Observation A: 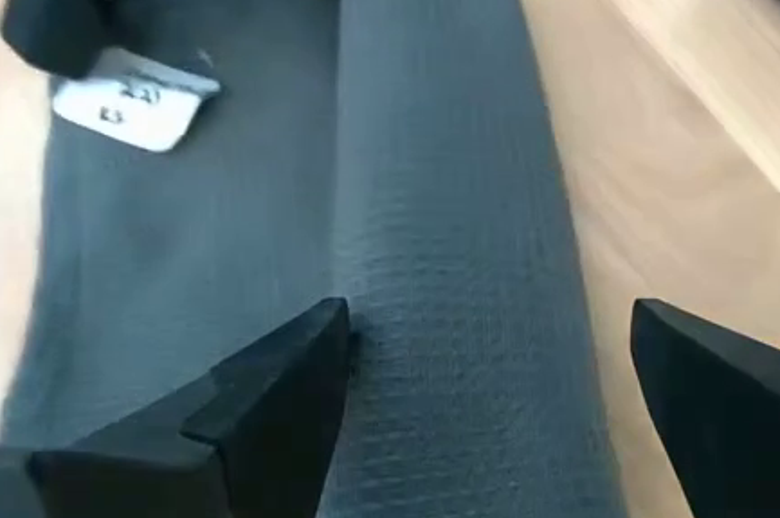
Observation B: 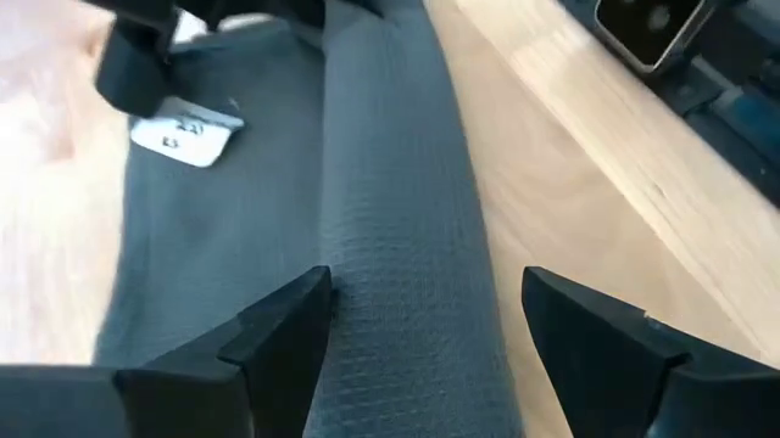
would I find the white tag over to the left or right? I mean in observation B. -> Left.
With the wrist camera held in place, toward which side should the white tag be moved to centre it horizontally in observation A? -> Right.
